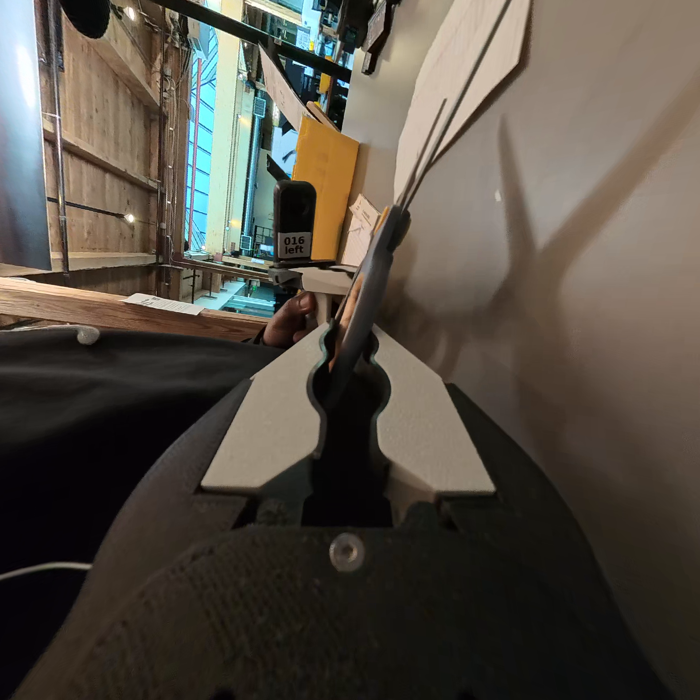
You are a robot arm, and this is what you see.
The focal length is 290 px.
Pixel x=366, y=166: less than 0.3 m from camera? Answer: no
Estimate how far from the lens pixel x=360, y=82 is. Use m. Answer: The distance from the camera to pixel x=360, y=82 is 0.572 m.
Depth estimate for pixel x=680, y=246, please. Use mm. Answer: Relative to the camera, pixel x=680, y=246 sits at a depth of 88 mm.
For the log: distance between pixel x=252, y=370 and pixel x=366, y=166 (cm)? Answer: The direct distance between pixel x=252, y=370 and pixel x=366, y=166 works out to 36.2 cm.
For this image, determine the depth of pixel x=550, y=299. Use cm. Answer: From where the picture was taken, pixel x=550, y=299 is about 12.6 cm away.
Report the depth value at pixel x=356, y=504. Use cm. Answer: The depth of pixel x=356, y=504 is 21.5 cm.
